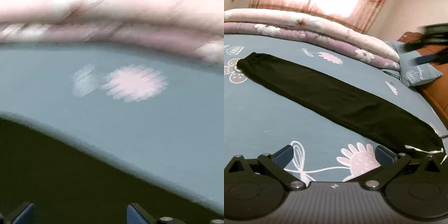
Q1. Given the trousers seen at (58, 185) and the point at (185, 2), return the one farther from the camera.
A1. Between the point at (185, 2) and the trousers seen at (58, 185), the one that lies farther from the camera is the point at (185, 2).

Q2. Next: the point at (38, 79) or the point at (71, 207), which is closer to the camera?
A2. Between the point at (38, 79) and the point at (71, 207), the one closer to the camera is the point at (71, 207).

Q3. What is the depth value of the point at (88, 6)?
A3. The estimated depth of the point at (88, 6) from the camera is 0.730 meters.

